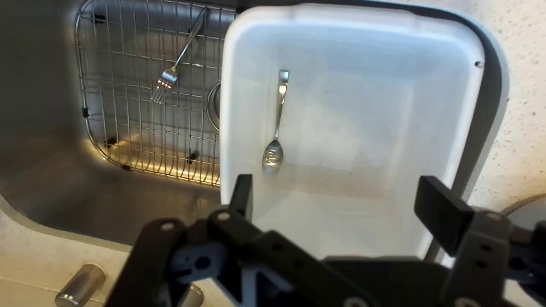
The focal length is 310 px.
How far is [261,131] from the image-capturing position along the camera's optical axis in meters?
0.58

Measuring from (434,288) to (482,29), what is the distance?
32.0 cm

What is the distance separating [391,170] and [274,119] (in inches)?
9.31

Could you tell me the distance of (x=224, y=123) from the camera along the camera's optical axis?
1.400 ft

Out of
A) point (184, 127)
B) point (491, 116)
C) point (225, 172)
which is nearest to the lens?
point (491, 116)

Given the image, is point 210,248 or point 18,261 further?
point 18,261

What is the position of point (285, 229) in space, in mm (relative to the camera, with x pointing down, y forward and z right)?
(131, 544, 19)

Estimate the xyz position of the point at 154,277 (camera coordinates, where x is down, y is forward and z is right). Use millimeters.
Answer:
(33, 85, -33)

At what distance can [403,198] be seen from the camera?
506 millimetres

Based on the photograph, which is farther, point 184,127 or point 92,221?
point 184,127

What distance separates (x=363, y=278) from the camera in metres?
0.09

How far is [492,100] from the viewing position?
13.60 inches

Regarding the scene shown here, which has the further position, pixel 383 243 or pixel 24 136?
pixel 24 136

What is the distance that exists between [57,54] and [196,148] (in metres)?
0.31

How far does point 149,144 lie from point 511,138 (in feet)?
2.11

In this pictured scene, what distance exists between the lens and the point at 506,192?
364 millimetres

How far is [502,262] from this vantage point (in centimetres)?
8.7

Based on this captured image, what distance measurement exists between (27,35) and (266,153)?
1.506ft

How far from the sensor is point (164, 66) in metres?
0.63

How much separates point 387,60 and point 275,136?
9.25 inches

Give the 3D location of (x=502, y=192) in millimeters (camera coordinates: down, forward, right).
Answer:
(44, 365, 265)

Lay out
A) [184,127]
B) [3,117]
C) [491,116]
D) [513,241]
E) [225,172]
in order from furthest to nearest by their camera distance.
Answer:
1. [184,127]
2. [3,117]
3. [225,172]
4. [491,116]
5. [513,241]

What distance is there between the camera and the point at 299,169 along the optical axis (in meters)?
0.62
